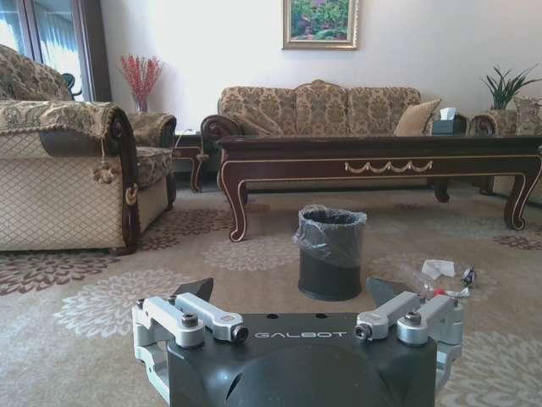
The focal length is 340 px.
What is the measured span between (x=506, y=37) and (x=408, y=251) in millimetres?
3421

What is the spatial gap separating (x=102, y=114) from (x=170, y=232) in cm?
76.8

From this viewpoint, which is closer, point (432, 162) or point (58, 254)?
point (58, 254)

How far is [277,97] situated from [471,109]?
2190 mm

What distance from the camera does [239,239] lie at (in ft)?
5.473

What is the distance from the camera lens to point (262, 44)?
11.129 feet

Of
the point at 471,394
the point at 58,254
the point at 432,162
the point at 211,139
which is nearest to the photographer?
the point at 471,394

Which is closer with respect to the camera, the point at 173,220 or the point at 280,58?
the point at 173,220

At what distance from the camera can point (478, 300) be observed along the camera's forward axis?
1.075m

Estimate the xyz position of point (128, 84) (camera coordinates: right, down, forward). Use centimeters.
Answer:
(-146.5, -126.1, 338.4)

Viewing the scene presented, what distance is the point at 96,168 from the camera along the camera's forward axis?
123.8 centimetres

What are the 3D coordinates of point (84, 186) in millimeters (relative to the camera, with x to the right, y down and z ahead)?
(-777, -87, 1374)

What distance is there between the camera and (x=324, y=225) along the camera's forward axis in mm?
1040

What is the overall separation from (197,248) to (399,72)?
10.111 ft

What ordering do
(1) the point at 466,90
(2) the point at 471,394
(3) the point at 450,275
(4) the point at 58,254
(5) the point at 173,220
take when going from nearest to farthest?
(2) the point at 471,394 < (3) the point at 450,275 < (4) the point at 58,254 < (5) the point at 173,220 < (1) the point at 466,90

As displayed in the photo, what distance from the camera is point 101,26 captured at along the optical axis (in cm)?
318.0

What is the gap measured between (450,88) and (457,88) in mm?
87

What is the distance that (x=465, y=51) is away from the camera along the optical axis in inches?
139.12

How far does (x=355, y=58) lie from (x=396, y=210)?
6.640 feet

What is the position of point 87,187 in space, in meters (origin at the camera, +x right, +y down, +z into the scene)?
(-0.765, -0.083, 1.377)

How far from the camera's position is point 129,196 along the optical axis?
1468 mm

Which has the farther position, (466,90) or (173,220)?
(466,90)

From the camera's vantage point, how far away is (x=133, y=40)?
329.6 cm
